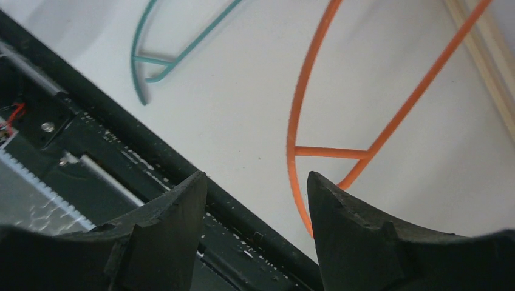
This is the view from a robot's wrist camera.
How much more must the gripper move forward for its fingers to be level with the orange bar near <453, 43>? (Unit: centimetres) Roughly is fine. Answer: That'd be 29 centimetres.
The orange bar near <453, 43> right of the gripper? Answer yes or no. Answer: Yes.
